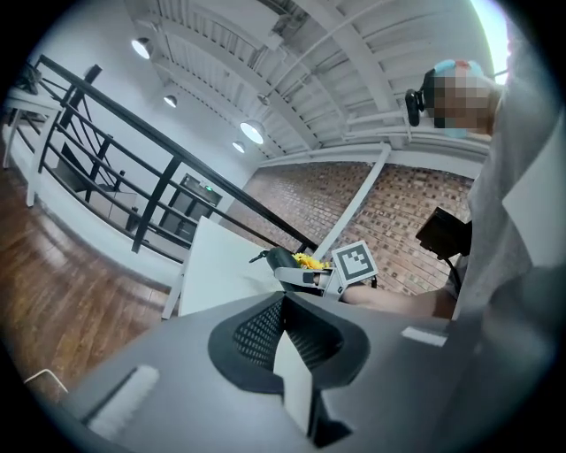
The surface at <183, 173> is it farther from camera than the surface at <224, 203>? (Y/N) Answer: N
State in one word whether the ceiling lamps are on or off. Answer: On
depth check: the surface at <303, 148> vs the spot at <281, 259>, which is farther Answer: The surface at <303, 148>
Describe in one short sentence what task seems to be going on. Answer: A person wearing head-mounted gear seems to be using hand-held grippers to handle items at a table.
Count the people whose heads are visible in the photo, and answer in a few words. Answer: One person
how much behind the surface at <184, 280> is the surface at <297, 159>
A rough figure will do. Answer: 3.0 meters
